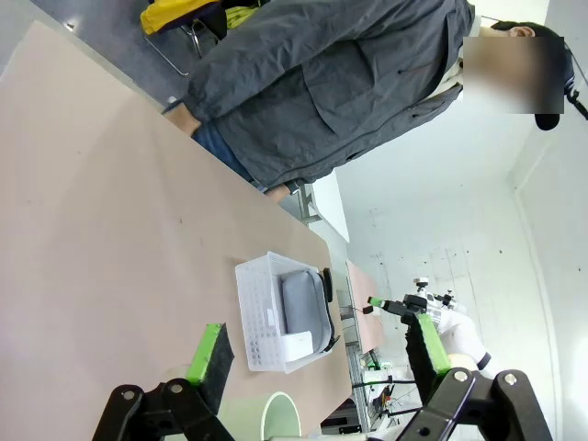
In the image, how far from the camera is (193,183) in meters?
0.536

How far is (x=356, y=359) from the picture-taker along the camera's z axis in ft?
6.743

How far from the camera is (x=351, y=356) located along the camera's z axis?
6.811 feet

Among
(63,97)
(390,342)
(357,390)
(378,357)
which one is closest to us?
(63,97)

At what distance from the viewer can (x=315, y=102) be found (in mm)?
637

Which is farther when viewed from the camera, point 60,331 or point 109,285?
point 109,285

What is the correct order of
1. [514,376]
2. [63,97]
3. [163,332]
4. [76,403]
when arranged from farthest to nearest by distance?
[163,332], [63,97], [76,403], [514,376]

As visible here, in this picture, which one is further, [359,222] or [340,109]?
[359,222]

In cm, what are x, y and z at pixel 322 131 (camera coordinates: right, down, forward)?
(4.6, -22.7, 69.4)

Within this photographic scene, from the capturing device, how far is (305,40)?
1.651ft

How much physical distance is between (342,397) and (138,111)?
0.992 metres

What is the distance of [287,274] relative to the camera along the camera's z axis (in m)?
0.756

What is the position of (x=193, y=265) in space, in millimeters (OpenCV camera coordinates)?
(-163, 44, 483)

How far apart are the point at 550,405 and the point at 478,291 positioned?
154.6 cm

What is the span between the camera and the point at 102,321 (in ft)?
0.992

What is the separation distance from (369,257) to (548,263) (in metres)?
2.033

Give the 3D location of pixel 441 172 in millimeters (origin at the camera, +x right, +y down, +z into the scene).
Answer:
(1533, -702, 3353)

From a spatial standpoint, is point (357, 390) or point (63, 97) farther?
point (357, 390)

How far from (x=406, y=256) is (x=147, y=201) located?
3553 mm

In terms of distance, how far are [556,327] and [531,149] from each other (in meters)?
1.827

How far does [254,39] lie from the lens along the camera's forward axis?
1.617 feet

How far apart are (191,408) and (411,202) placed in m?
4.012

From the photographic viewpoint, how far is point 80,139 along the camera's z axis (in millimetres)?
321
